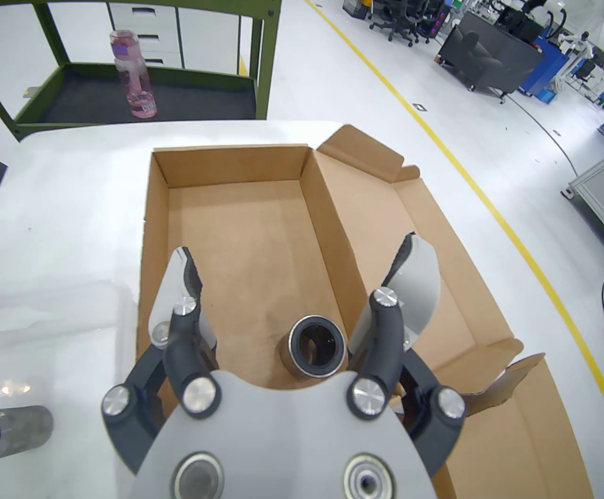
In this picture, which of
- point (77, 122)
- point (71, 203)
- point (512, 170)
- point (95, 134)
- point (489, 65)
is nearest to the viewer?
point (71, 203)

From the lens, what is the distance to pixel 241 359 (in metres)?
0.244

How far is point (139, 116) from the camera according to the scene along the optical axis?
667 millimetres

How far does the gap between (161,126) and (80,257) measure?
0.262 meters

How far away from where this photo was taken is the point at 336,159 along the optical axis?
0.354 metres

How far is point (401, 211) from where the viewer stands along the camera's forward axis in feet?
1.303

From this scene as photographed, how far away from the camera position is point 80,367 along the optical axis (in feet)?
0.709

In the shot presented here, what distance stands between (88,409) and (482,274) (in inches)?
60.23

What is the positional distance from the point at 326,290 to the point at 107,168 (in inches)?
14.93

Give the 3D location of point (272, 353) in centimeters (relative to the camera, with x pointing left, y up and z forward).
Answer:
(2.6, -12.8, 25.2)

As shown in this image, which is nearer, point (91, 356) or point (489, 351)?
point (91, 356)

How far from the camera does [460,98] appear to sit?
240.0 centimetres

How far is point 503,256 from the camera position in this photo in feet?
4.120

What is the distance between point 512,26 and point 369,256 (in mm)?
3891

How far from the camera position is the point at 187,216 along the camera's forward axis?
12.48 inches

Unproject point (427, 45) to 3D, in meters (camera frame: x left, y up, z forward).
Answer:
(-2.097, 3.085, 3.315)

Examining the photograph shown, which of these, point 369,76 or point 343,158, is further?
point 369,76

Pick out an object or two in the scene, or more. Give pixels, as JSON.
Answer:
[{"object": "dark metal ring", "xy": [315, 351]}, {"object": "dark cylinder", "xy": [22, 428]}]
